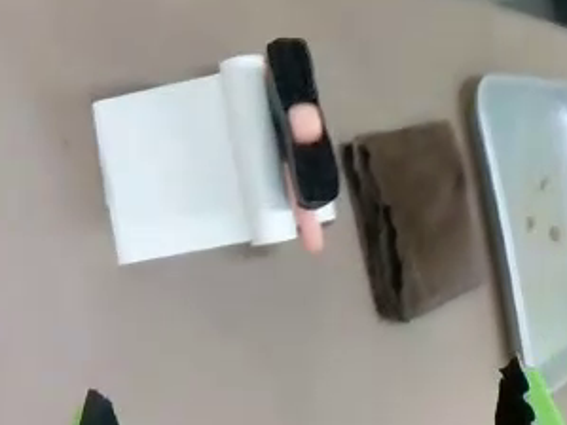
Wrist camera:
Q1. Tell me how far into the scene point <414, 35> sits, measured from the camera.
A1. 66.5 cm

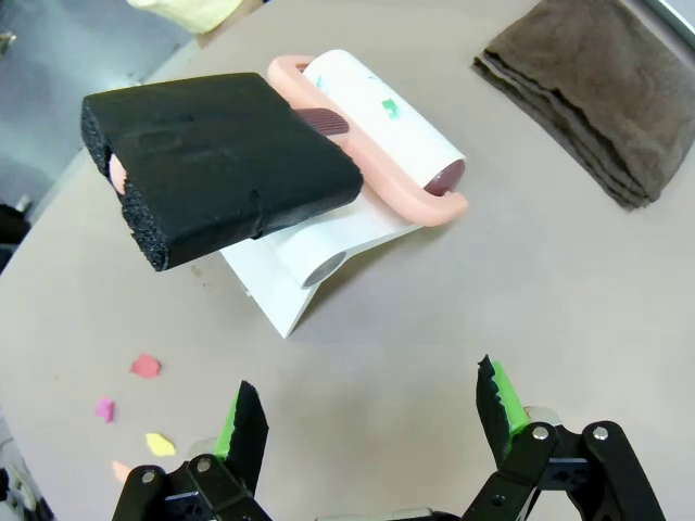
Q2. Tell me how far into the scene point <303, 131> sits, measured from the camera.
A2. 15.2 cm

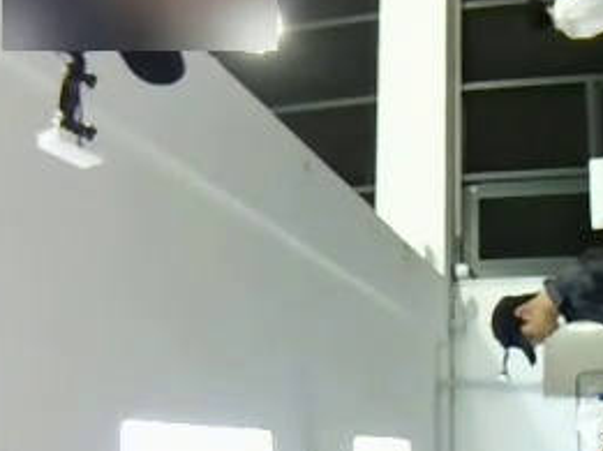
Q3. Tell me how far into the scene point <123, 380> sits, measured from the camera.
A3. 256.9 cm

